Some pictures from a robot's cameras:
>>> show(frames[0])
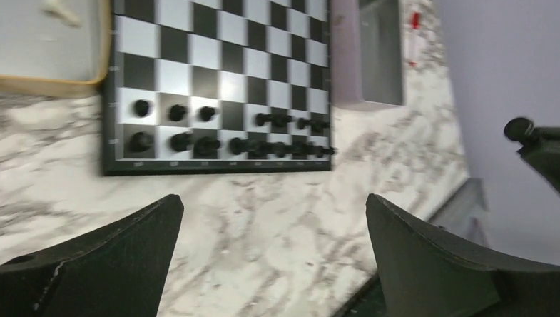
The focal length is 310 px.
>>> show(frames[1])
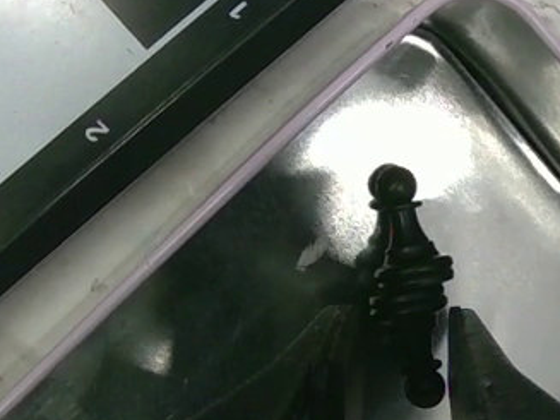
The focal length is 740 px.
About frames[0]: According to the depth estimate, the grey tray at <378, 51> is 20 inches from the camera.
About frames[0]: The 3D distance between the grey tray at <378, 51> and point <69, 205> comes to 19 inches.
